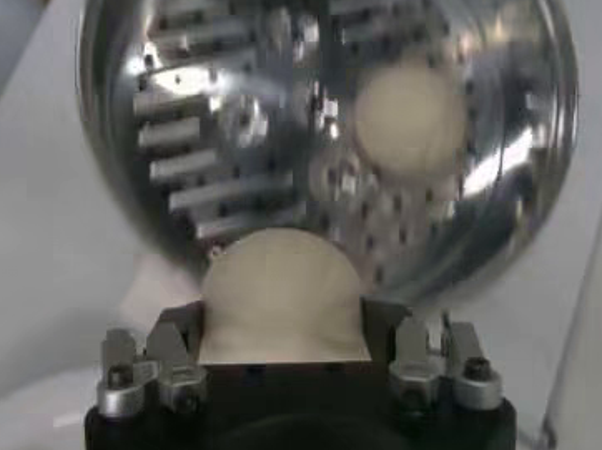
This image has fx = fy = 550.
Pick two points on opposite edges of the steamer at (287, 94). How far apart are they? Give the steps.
Actual size ~ 29.0 cm
Endpoints: (80, 94), (576, 94)
Apparent size = 576 - 80 = 496 px
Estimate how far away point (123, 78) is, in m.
0.359
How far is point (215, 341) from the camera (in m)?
0.229
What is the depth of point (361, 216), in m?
0.376
